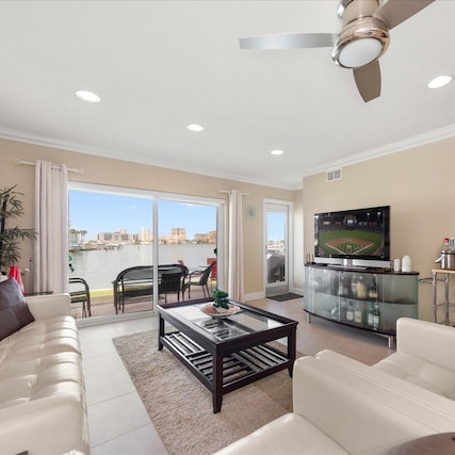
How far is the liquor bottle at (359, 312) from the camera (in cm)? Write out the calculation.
Edges: (358, 301), (358, 324)
Actual span ≈ 28.4 cm
Apparent span = 324 − 301 = 23 px
Focal length ≈ 260 px
Depth = focal length × actual span ÷ apparent span = 260 × 28.4 ÷ 23 = 321.0 cm
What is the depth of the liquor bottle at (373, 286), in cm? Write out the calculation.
Edges: (373, 276), (373, 300)
Actual span ≈ 29.7 cm
Apparent span = 300 − 276 = 24 px
Depth = focal length × actual span ÷ apparent span = 260 × 29.7 ÷ 24 = 321.8 cm
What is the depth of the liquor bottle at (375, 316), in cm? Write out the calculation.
Edges: (374, 302), (374, 330)
Actual span ≈ 33.3 cm
Apparent span = 330 − 302 = 28 px
Depth = focal length × actual span ÷ apparent span = 260 × 33.3 ÷ 28 = 309.2 cm
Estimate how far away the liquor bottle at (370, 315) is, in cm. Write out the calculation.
Edges: (371, 303), (372, 327)
Actual span ≈ 28.7 cm
Apparent span = √((372 − 371)² + (327 − 303)²) = 24 px
Depth = focal length × actual span ÷ apparent span = 260 × 28.7 ÷ 24 = 310.9 cm
